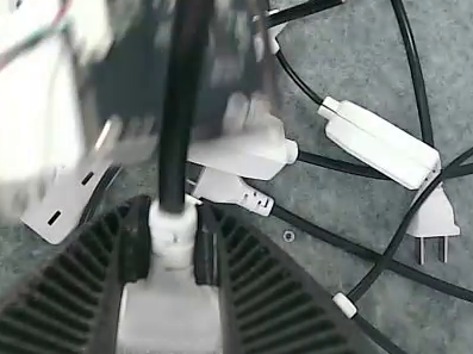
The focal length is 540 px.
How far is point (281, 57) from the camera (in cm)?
28.2
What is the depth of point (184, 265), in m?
0.12
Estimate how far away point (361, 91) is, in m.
0.29
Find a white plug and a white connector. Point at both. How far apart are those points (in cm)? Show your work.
White plug: pixel (433, 221), depth ≈ 27.5 cm
White connector: pixel (356, 129), depth ≈ 25.4 cm
Difference across the image ≈ 6.4 cm
Depth difference = 27.5 - 25.4 = 2.1 cm
Distance = √(difference across the image² + depth difference²) = √(6.4² + 2.1²) = 6.7 cm
